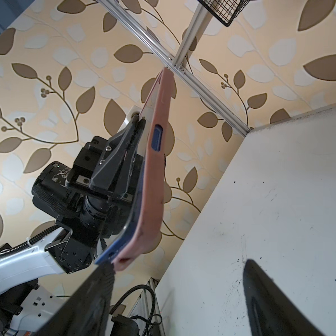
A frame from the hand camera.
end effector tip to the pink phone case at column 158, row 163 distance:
0.05m
